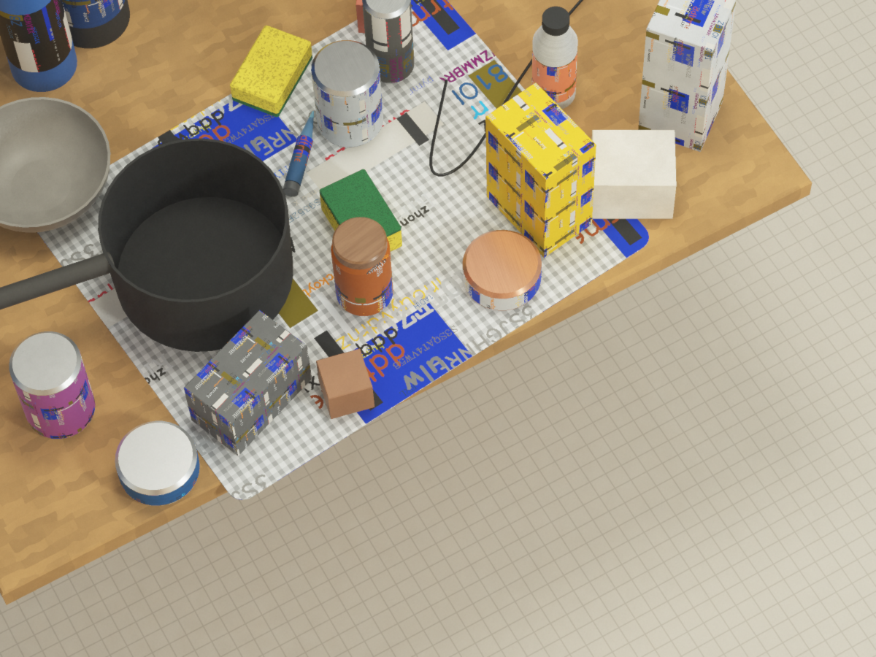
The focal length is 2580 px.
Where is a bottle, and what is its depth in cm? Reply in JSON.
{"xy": [555, 56], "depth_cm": 280.6}
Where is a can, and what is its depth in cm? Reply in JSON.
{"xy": [347, 93], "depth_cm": 278.4}
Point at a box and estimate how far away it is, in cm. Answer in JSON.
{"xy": [539, 169], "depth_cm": 266.7}
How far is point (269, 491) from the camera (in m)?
3.345
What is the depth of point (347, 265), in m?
2.684
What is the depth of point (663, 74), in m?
2.765
